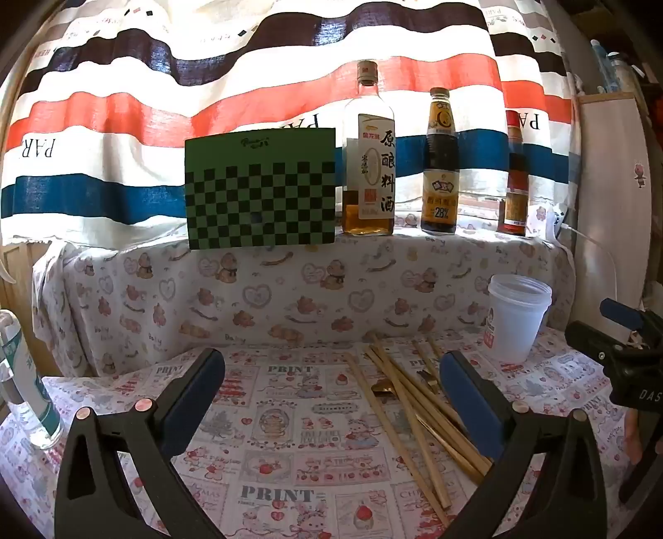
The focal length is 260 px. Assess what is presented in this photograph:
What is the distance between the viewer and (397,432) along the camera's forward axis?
19.5cm

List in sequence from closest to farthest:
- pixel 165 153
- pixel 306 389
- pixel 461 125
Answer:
pixel 306 389, pixel 165 153, pixel 461 125

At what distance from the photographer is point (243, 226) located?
0.891ft

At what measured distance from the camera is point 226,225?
0.882ft

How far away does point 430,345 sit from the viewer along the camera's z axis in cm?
33.9

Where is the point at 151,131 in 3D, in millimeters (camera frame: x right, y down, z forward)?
(-264, -216, 263)

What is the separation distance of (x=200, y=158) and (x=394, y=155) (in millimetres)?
246

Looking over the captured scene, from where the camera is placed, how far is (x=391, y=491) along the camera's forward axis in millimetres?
135

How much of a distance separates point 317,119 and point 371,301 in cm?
28.1

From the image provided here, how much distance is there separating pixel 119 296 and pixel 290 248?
0.285 meters

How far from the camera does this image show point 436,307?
1.171ft

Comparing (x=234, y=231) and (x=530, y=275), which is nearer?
(x=234, y=231)

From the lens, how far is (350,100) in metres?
0.308

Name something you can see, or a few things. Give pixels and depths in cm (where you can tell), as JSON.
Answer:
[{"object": "dark sauce bottle", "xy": [441, 166], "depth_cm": 33.7}, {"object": "gold spoon", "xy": [383, 389], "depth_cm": 25.3}, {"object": "cooking wine bottle", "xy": [369, 161], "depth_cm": 29.7}, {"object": "translucent plastic cup", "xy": [515, 317], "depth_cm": 25.3}, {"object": "green checkered box", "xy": [260, 188], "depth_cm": 26.0}, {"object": "water bottle", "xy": [25, 381]}]

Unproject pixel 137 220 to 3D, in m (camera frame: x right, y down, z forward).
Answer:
(-0.290, -0.085, 0.298)

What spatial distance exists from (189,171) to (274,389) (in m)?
0.263

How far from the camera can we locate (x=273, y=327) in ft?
1.078

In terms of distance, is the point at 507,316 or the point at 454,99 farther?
the point at 454,99
